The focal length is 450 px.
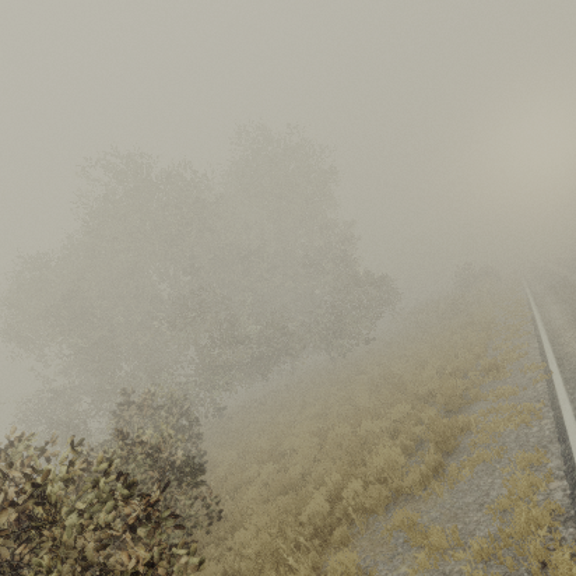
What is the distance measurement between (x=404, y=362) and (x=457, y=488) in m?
14.0

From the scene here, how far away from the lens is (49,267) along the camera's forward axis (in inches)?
1117

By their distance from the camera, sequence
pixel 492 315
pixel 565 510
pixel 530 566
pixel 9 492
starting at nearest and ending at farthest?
1. pixel 530 566
2. pixel 9 492
3. pixel 565 510
4. pixel 492 315

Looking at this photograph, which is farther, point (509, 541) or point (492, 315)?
point (492, 315)

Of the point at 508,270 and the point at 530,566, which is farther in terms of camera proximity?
the point at 508,270

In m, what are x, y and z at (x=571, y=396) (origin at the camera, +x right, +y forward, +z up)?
(5.27, 8.30, -1.99)

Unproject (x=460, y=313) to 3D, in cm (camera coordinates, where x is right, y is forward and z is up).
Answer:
(1185, 3042, -170)

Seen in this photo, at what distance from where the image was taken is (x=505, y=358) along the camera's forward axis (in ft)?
46.1

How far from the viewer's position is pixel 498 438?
330 inches

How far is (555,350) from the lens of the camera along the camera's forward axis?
1182 centimetres

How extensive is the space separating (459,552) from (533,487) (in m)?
1.52

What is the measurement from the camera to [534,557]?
15.7ft

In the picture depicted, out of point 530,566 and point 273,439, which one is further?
point 273,439

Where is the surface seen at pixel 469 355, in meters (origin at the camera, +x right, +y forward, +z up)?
(6.24, 15.39, -2.29)

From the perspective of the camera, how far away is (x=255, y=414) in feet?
82.5

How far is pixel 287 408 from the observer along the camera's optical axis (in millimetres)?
22352

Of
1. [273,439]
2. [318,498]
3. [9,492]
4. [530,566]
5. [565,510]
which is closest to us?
[530,566]

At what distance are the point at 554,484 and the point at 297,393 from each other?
20.3m

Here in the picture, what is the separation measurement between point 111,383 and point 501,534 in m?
23.0

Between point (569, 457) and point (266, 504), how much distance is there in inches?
239

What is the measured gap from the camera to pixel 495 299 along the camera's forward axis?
102 feet

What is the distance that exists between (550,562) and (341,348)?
82.3ft

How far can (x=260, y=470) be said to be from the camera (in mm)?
12228
